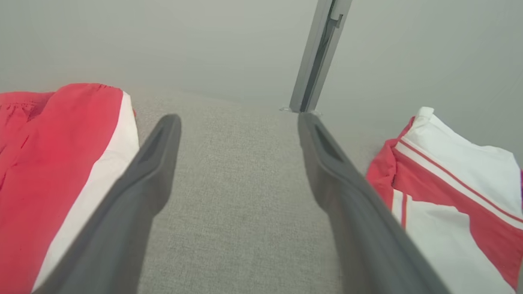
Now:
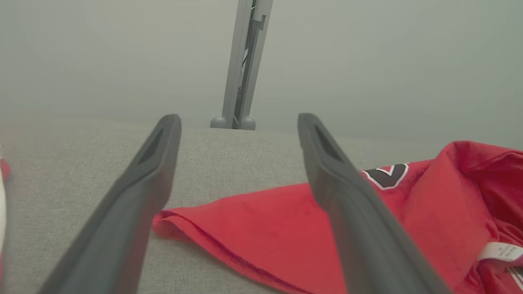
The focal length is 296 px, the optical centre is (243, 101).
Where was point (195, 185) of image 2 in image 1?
[275, 147]
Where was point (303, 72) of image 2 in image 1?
[374, 72]
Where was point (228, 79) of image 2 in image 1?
[299, 71]
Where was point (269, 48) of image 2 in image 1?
[343, 45]
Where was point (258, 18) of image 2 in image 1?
[336, 17]
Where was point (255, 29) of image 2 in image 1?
[331, 27]
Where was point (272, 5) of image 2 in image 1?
[351, 4]
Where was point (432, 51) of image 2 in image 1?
[517, 63]
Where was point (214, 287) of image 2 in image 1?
[291, 218]
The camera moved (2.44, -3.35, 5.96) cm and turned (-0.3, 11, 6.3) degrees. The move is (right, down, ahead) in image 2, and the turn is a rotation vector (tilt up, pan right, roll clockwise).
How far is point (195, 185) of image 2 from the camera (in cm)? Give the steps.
In image 1: (275, 147)
Lens distortion: small
Corrected for the turn = (275, 147) rotated by (0.3, -11, -6.3) degrees = (223, 145)
Parallax in y = 145 − 185 = -40 px
Pixels from centre = 145 − 101 = 44 px
Depth = (focal length × move down − pixels from centre × move ahead) / parallax = (296 × (-3.35) − 44 × 5.96) / (-40) = (-991.6 − 262.24) / (-40) = -1253.84 / (-40) = 31.3 cm
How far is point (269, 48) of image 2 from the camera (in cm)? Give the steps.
In image 1: (343, 45)
Lens distortion: small
Corrected for the turn = (343, 45) rotated by (0.3, -11, -6.3) degrees = (277, 39)
Parallax in y = 39 − 48 = -9 px, too small to triangulate
Depth by eye ≈ 69.2 cm
